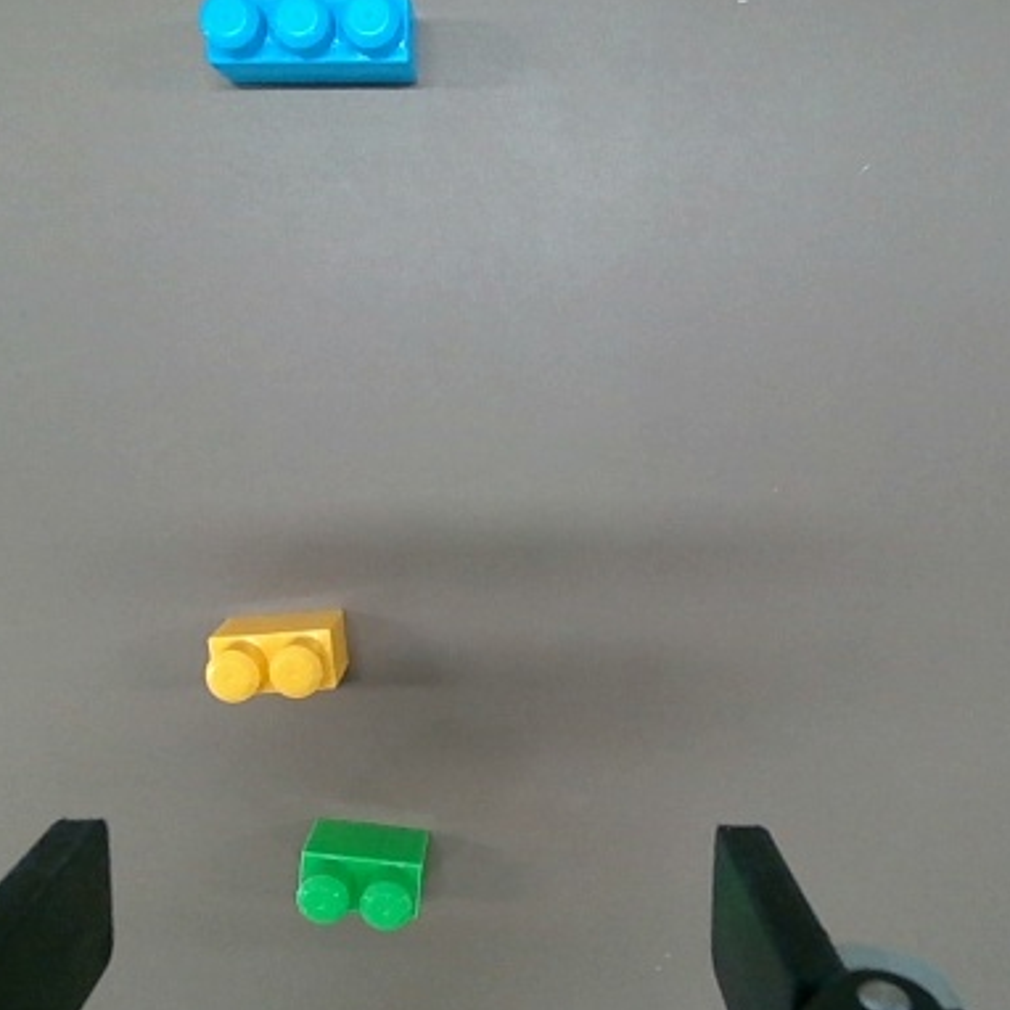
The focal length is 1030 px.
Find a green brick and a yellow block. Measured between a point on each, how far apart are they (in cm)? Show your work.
Green brick: pixel (358, 865), depth ≈ 52.4 cm
Yellow block: pixel (294, 654), depth ≈ 49.6 cm
Offset in the image plane ≈ 11.7 cm
Depth offset = 52.4 - 49.6 = 2.8 cm
Distance = √(offset in the image plane² + depth offset²) = √(11.7² + 2.8²) = 12.0 cm
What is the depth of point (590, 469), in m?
0.53
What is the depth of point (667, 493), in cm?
53.3
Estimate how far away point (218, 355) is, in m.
0.53
